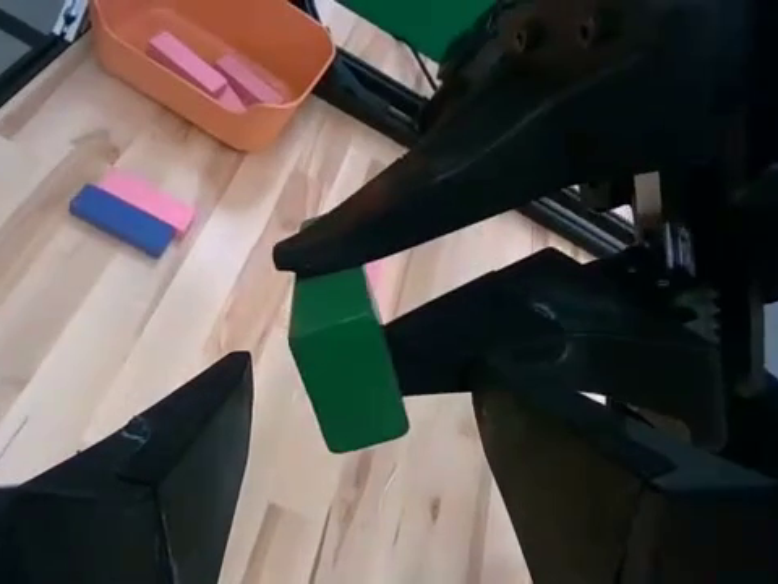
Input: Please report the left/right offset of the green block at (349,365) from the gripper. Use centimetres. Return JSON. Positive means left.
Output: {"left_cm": 0.7}
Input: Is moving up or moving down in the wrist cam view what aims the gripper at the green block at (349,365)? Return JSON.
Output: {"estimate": "up"}
